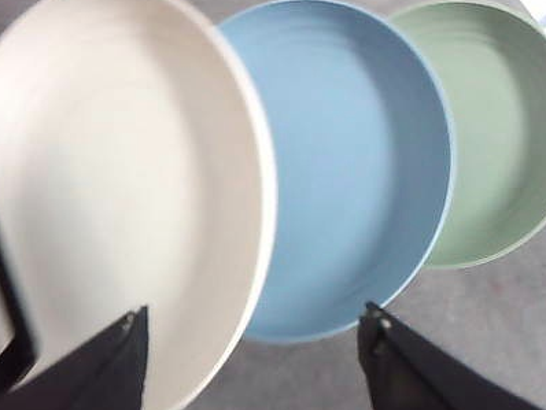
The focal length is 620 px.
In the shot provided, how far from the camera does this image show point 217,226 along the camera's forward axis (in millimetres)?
276

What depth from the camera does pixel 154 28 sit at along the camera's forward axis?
11.22 inches

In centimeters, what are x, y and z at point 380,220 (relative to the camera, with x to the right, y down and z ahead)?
(6.2, 0.9, 36.0)

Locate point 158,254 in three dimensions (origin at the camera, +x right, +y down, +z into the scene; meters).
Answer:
(-0.055, 0.024, 0.299)

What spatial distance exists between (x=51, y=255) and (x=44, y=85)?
91 mm

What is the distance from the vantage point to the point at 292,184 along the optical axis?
39.2cm

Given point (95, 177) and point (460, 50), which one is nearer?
point (95, 177)

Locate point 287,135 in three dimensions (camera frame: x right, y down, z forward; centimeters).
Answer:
(0.9, -4.5, 39.8)

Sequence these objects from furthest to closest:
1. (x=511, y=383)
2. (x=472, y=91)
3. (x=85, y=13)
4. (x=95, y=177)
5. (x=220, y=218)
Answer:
(x=511, y=383) → (x=472, y=91) → (x=95, y=177) → (x=85, y=13) → (x=220, y=218)

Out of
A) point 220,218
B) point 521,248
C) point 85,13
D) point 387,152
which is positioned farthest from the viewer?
point 521,248

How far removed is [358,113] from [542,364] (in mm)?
332

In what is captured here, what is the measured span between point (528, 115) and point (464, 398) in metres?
0.408

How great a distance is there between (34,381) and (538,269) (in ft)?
2.039

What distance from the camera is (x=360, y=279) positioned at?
1.180ft

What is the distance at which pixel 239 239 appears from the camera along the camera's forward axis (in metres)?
0.260

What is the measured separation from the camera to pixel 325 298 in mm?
367

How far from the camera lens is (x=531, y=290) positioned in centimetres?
61.3

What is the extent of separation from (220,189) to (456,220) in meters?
0.254

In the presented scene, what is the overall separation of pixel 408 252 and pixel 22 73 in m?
0.227

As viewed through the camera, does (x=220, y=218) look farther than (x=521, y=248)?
No

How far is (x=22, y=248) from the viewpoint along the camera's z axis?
33.0 cm

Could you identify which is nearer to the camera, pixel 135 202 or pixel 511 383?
pixel 135 202

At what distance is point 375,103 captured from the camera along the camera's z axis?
0.368m
